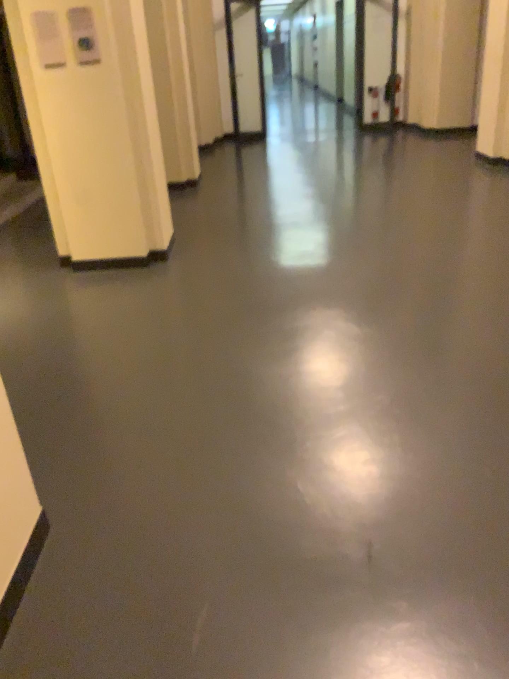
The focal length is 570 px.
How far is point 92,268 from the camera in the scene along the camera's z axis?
436 cm

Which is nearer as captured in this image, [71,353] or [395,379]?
[395,379]

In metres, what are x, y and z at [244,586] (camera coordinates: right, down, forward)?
(-0.03, 0.74, 1.66)

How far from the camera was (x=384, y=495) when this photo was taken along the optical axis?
1.96 meters

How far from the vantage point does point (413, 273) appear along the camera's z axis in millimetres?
3840

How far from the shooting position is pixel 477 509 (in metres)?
1.88

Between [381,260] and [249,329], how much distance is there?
1386 mm

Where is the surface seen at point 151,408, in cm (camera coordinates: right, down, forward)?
(-46, 34, 256)

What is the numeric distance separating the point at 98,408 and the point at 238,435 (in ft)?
2.25

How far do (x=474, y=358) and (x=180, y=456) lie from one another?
1497 mm

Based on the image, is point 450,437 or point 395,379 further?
point 395,379

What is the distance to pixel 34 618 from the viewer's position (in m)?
1.62

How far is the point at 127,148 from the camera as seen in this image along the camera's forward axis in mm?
3984

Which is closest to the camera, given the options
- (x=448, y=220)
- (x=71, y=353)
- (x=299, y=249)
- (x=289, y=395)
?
(x=289, y=395)

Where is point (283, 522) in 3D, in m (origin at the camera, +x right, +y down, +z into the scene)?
(0.10, 0.62, 1.88)

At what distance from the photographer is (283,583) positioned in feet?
5.44

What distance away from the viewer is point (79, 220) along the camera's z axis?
416cm

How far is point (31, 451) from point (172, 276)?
2030mm

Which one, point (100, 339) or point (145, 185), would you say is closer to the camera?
point (100, 339)

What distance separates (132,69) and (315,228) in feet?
6.26

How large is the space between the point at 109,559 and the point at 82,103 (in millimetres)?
3061

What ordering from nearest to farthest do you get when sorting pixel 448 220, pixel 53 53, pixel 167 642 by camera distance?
pixel 167 642, pixel 53 53, pixel 448 220

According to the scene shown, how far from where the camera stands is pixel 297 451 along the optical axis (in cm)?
222
